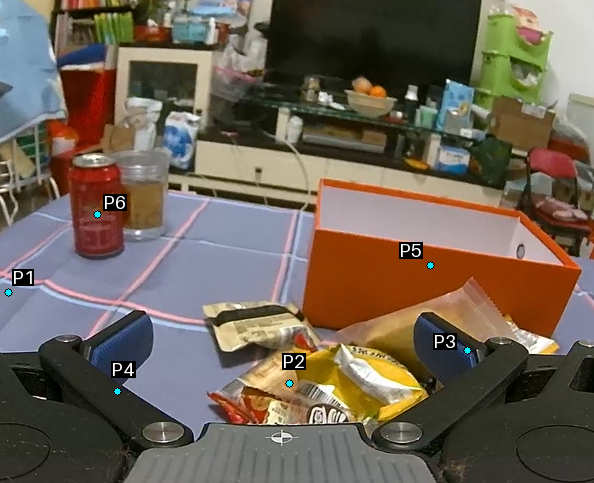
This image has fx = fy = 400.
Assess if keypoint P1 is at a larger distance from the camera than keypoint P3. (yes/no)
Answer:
yes
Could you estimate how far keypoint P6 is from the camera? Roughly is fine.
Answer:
17 inches
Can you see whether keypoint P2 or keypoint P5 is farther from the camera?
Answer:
keypoint P5
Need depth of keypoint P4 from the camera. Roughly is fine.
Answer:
3 inches
